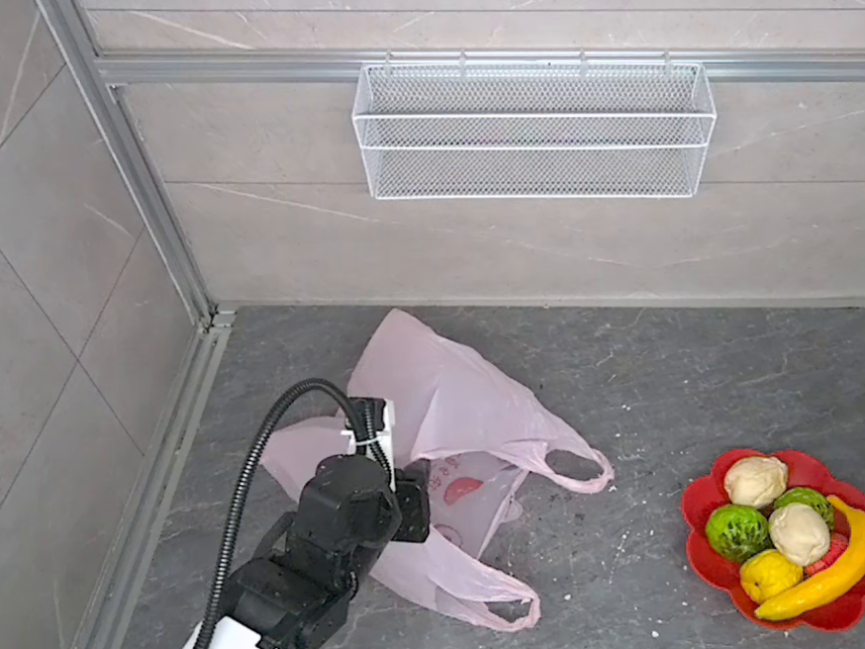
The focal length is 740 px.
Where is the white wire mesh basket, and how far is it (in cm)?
(425, 142), 95.5 cm
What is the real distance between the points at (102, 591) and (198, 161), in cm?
60.5
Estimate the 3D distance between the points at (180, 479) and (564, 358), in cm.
58.6
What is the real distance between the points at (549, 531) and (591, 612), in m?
0.119
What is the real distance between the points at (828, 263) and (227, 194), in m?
0.953
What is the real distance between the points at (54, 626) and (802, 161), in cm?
116.6
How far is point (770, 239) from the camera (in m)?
1.168
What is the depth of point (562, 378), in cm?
113.8
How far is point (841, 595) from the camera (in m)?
0.851
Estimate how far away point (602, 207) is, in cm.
113.6
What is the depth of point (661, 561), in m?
0.948
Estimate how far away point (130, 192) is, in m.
1.053
